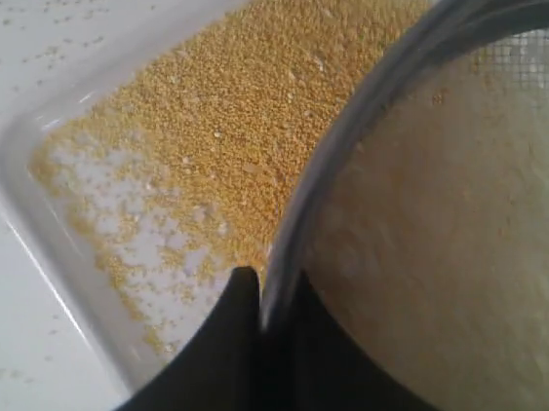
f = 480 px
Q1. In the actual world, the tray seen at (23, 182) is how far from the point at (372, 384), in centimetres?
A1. roughly 18.7 cm

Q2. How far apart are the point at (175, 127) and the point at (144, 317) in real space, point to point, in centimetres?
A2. roughly 8.8 cm

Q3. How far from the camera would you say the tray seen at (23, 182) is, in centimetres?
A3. roughly 20.8 cm

